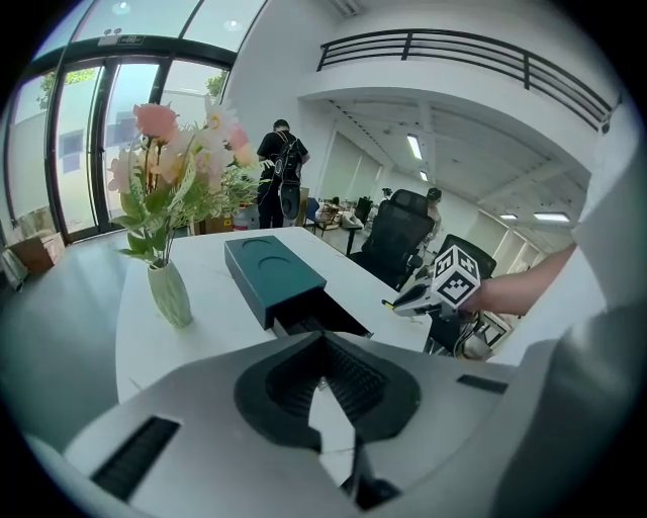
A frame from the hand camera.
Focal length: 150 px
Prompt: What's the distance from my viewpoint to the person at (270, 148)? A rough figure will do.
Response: approximately 1.41m

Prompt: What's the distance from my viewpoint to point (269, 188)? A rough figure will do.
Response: approximately 1.65m

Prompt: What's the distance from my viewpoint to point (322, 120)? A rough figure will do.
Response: approximately 2.60m

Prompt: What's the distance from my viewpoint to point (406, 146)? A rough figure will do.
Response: approximately 3.16m

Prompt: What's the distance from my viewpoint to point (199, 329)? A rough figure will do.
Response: approximately 0.22m

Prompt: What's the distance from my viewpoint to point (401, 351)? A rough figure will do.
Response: approximately 0.06m

